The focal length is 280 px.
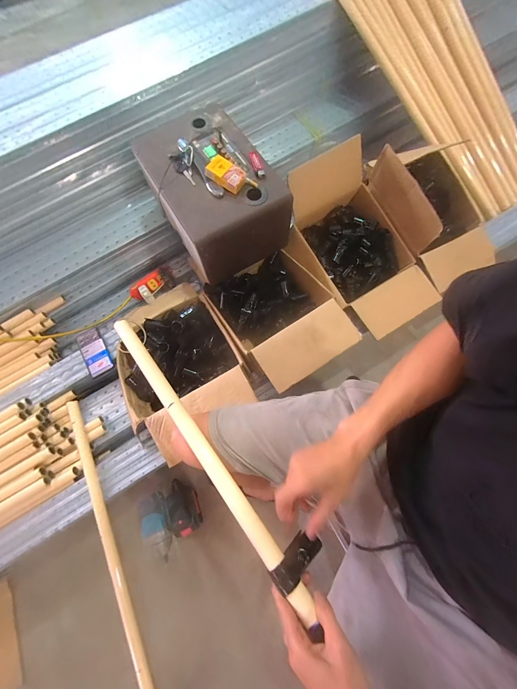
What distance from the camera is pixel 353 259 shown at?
0.946 m

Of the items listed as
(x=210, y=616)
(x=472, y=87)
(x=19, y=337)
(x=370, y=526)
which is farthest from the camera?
(x=472, y=87)

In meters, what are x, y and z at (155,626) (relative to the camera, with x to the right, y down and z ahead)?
(-0.269, 0.736, 0.726)

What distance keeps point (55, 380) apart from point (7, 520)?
37.2 cm

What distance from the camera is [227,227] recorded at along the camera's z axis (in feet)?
2.172

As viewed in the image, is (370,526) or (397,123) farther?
(397,123)

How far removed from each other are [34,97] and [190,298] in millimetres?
686

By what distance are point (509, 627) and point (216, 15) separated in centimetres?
148.5

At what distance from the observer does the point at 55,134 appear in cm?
74.0

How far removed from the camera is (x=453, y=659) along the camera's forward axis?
324 millimetres

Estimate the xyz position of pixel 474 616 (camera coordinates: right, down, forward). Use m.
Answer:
(0.259, 0.327, 0.335)

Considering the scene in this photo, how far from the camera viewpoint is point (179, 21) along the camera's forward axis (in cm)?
86.4

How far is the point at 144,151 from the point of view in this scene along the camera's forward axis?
0.727 m

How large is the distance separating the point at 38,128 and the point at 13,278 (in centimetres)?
43.9

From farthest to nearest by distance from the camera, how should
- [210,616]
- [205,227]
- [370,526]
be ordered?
[210,616] > [205,227] > [370,526]

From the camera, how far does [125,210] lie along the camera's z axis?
3.063 ft

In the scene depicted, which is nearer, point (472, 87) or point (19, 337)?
point (19, 337)

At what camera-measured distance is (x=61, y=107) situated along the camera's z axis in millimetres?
760

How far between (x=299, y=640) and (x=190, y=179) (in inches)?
34.37

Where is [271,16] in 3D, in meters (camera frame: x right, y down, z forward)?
(0.040, -1.011, 0.859)

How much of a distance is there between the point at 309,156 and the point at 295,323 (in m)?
0.737

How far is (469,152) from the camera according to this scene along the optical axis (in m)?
0.982

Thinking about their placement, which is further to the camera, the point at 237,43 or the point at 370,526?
the point at 237,43
